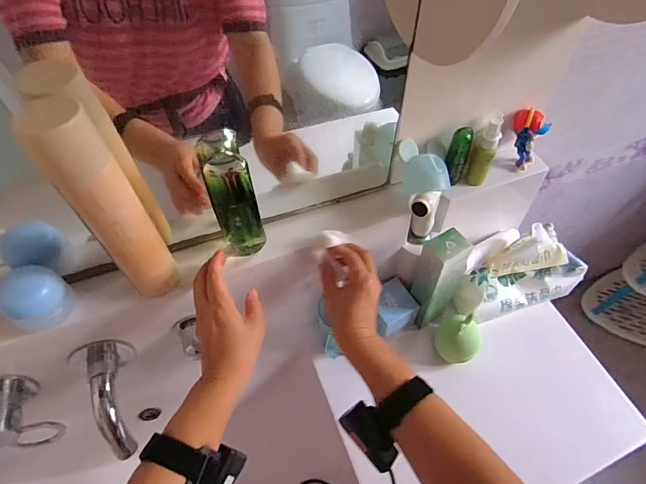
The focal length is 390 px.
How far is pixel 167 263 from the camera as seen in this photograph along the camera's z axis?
1.438 ft

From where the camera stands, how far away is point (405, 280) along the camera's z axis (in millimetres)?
619

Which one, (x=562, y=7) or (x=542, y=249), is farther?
(x=542, y=249)

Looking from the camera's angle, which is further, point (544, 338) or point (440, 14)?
point (544, 338)

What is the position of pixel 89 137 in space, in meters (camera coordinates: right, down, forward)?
(-0.180, -0.080, 0.312)

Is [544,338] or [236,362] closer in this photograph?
[236,362]

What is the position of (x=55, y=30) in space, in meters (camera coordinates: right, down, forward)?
(-0.413, -0.330, 0.632)

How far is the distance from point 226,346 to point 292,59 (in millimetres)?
1760

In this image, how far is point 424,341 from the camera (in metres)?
0.641

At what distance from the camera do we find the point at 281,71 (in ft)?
6.383

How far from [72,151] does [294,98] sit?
5.904 ft

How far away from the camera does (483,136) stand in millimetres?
508

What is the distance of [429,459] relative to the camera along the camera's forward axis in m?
0.367

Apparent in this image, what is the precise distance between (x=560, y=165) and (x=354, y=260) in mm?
531

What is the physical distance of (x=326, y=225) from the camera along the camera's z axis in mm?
557

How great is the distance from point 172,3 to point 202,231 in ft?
1.498

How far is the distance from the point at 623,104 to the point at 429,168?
1.479ft

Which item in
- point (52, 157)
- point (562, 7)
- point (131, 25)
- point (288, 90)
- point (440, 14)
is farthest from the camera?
point (288, 90)

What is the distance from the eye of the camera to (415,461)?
1.229ft

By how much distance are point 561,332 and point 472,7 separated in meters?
0.583

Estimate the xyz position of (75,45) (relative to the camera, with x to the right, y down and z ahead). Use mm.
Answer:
(-404, -322, 665)

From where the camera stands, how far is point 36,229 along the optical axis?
44.7cm

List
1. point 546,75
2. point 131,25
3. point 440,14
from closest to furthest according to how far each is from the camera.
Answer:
point 440,14
point 546,75
point 131,25
